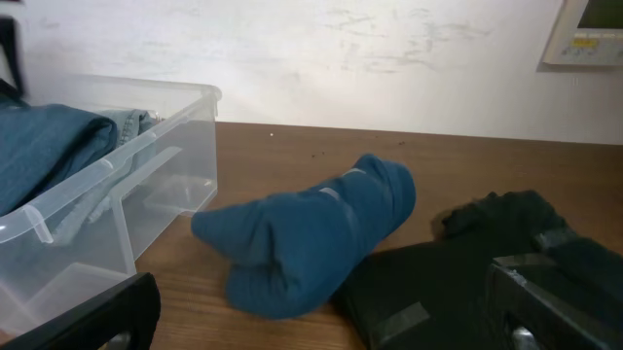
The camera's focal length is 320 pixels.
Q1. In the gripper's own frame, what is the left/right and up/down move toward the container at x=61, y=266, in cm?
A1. left: 17.4 cm; down: 7.9 cm

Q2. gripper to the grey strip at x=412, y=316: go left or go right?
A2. right

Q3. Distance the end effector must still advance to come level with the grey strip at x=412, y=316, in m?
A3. approx. 0.084 m

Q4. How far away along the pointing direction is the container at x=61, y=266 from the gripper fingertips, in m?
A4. approx. 0.099 m

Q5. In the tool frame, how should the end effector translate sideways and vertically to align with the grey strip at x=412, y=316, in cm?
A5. right: 7.0 cm; down: 10.7 cm

